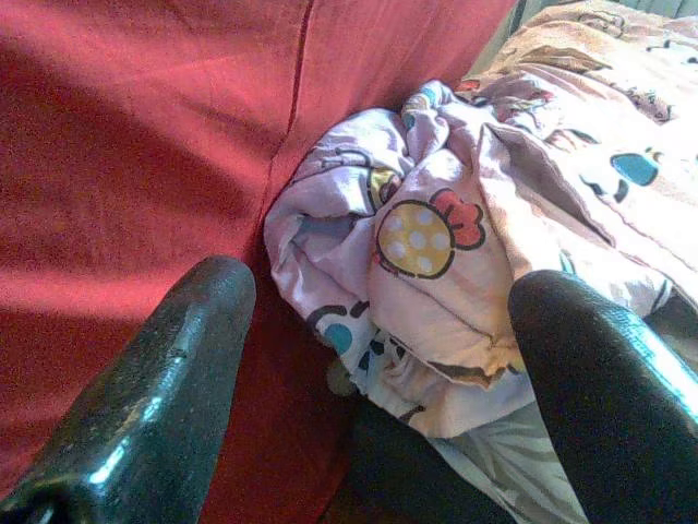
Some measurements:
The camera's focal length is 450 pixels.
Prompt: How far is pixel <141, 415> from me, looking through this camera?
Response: 56 mm.

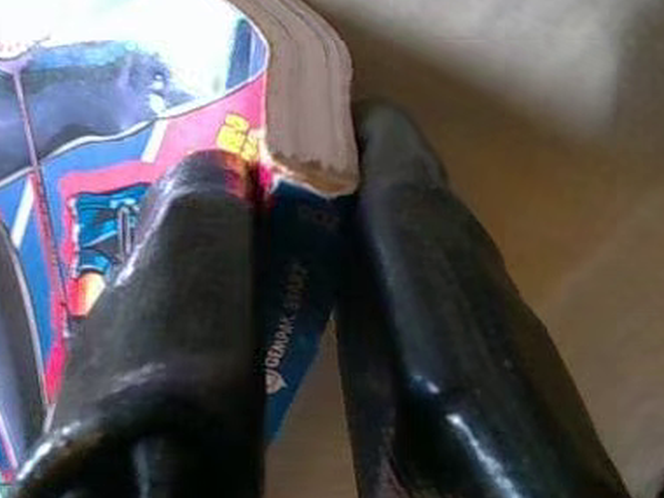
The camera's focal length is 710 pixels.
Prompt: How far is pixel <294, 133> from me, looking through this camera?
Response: 82 mm.

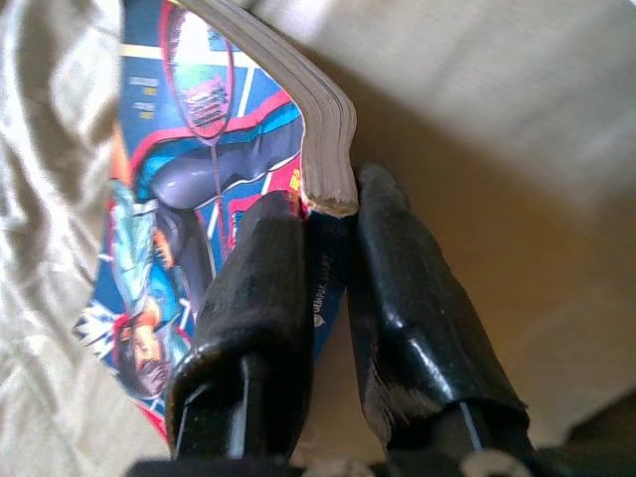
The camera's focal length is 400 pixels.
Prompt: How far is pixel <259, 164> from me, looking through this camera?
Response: 134 mm.

